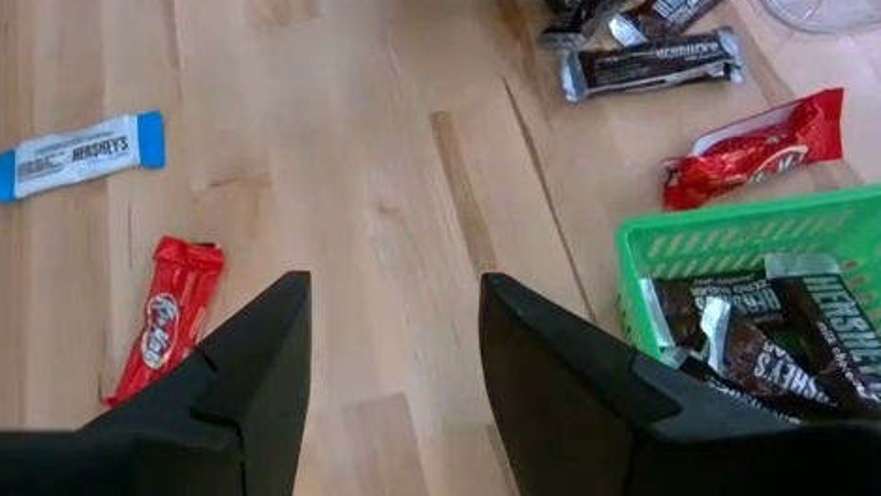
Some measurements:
side shift to align with the green basket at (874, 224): Right by 19.0 centimeters.
gripper advance to level with the green basket: 12.1 centimeters.
